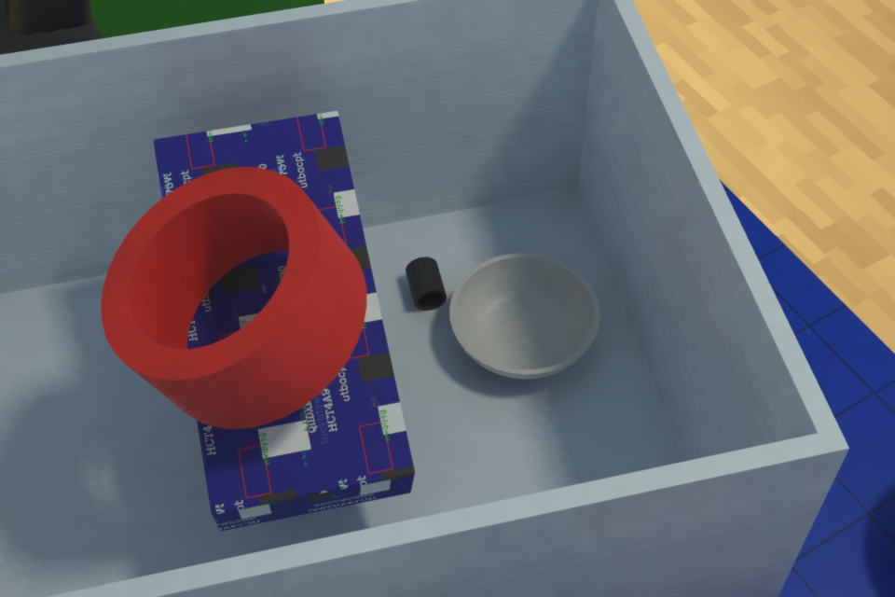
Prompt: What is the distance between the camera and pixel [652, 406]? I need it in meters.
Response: 0.689

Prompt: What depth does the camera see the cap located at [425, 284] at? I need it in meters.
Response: 0.717

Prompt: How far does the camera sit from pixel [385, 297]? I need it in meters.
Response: 0.735

